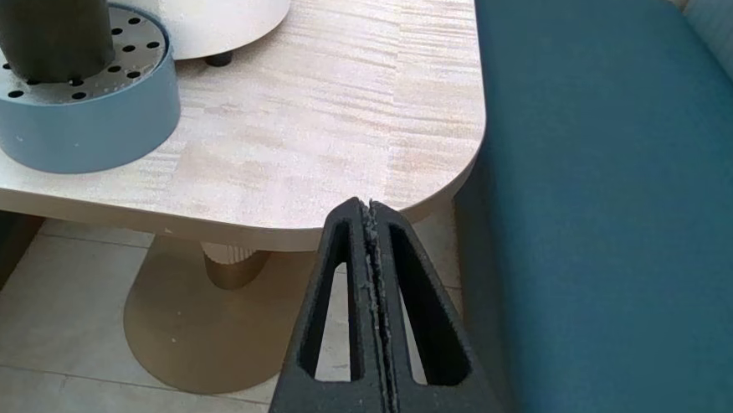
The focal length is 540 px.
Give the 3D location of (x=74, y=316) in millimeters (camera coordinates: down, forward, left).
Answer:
(220, 1025, 588)

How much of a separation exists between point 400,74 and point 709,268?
566mm

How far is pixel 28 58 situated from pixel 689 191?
0.862 metres

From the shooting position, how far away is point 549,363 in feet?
2.047

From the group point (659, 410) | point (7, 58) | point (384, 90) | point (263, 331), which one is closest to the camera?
point (7, 58)

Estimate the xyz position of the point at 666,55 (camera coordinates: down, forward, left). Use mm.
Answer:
(-286, 1107, -569)

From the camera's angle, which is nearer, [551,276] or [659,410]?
[659,410]

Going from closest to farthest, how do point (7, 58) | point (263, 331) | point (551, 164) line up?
point (7, 58)
point (551, 164)
point (263, 331)

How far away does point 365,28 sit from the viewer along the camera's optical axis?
44.4 cm

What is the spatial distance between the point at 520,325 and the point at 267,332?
545 mm

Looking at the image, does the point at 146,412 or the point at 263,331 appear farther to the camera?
the point at 263,331

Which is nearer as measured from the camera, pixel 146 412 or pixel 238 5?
pixel 238 5

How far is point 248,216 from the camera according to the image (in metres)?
0.300

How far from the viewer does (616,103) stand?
3.223ft

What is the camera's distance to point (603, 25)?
1.172m

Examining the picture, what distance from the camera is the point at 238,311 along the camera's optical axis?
107.5 cm

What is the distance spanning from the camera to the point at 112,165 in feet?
1.047

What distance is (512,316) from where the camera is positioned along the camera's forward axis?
69.5 centimetres

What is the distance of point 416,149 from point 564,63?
0.823 meters

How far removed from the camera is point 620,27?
1.176m

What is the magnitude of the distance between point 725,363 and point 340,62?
0.565 meters

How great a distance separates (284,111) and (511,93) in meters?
0.704

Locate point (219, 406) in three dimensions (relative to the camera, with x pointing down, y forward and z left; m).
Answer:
(0.361, 0.935, 0.266)
